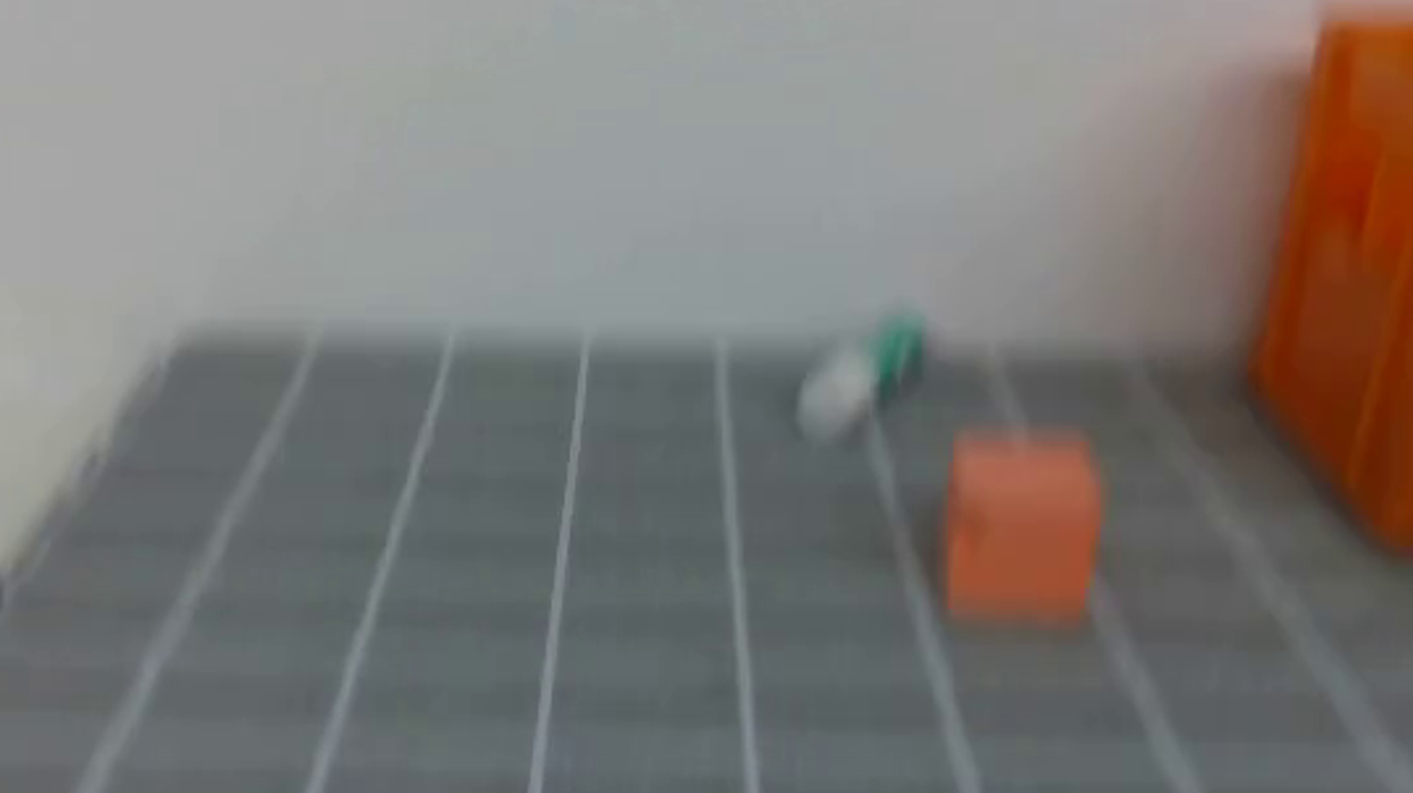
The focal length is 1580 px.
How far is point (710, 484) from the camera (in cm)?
51.7
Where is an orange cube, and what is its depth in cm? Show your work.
Pixel: (1025, 526)
Edges: (944, 525), (1099, 530)
Span in pixels = √((1099 - 944)² + (530 - 525)²) = 155 px
Real span ≈ 4.1 cm
Depth = focal length × real span / span in pixels = 1580 × 4.1 / 155 = 41.8 cm
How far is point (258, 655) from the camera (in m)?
0.43
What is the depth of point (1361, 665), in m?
0.43
